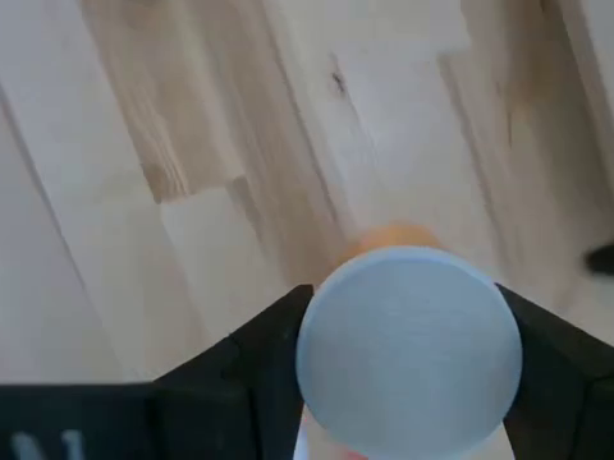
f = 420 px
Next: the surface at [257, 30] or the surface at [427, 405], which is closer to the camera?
The surface at [427, 405] is closer.
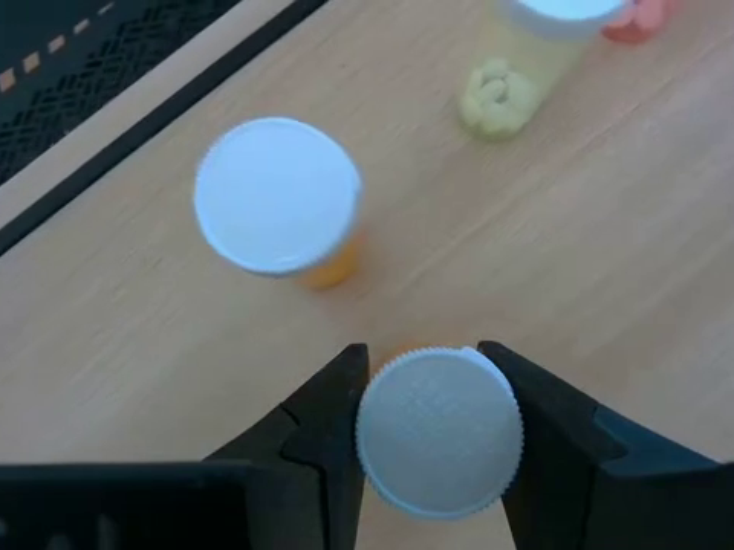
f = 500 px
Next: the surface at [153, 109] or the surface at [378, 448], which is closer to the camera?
The surface at [378, 448] is closer.
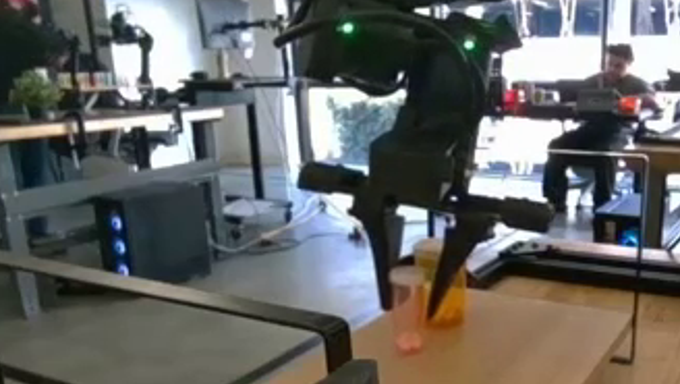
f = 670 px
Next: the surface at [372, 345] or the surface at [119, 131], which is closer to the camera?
The surface at [372, 345] is closer.
